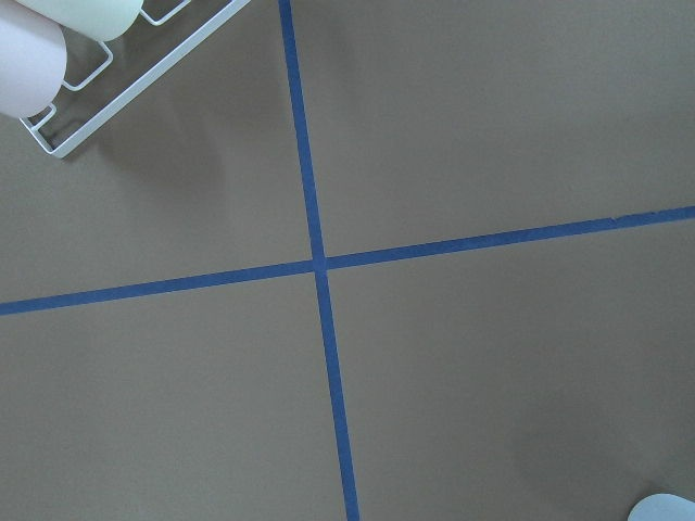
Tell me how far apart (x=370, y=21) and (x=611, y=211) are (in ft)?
0.81

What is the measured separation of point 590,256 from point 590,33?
0.595 ft

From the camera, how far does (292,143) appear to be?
414 mm

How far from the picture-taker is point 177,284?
0.41 m

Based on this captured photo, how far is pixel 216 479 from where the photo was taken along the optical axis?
15.79 inches

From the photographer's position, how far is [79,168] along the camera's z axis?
42.2cm

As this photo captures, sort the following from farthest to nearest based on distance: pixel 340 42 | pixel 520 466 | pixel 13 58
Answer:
pixel 340 42 → pixel 520 466 → pixel 13 58

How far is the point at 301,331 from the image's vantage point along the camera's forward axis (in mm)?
405

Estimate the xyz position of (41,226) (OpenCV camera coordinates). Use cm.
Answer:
(-25.6, -3.1, 42.2)

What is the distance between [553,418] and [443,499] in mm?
106

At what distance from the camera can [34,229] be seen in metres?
0.42

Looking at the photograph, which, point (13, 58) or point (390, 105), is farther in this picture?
point (390, 105)

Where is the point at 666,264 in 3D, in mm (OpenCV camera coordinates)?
(247, 1, 392)

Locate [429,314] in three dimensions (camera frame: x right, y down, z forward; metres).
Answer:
(0.064, 0.040, 0.400)

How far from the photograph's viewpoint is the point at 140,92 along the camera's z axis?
1.387 feet

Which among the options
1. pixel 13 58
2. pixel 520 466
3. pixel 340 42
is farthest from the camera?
pixel 340 42

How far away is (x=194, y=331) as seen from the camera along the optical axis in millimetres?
409

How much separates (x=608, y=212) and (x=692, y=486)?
218 mm

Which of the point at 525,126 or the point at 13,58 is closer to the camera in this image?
the point at 13,58

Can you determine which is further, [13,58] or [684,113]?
[684,113]

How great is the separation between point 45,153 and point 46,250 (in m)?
0.08

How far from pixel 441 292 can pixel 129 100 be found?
0.30 metres

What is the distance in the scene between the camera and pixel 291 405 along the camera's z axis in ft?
1.32
